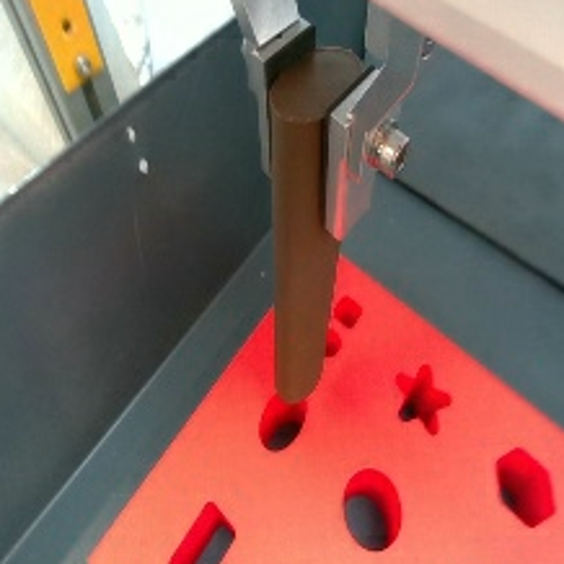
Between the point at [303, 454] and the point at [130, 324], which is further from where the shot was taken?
the point at [130, 324]

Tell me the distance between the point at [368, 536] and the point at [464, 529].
about 7 centimetres

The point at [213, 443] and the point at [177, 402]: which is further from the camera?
the point at [177, 402]

